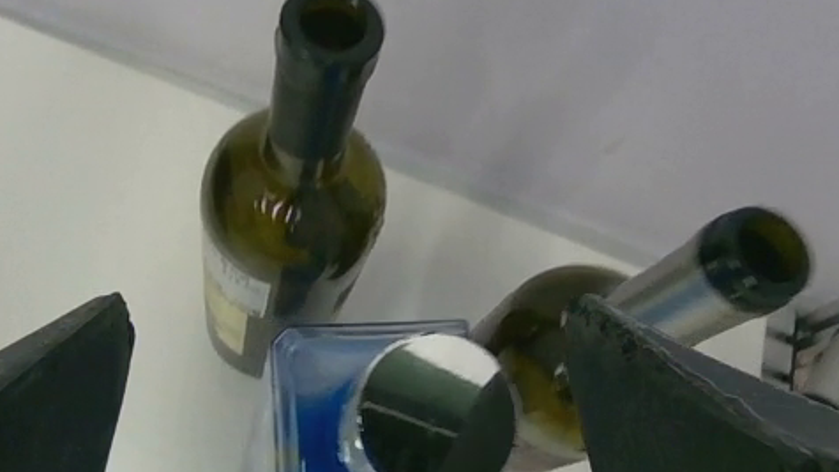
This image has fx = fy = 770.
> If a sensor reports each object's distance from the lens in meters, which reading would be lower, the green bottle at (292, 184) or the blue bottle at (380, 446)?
The blue bottle
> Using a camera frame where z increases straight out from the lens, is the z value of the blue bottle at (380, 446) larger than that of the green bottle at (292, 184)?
No
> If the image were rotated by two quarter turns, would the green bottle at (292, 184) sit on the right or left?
Right
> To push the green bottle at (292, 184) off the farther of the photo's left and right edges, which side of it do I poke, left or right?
Left
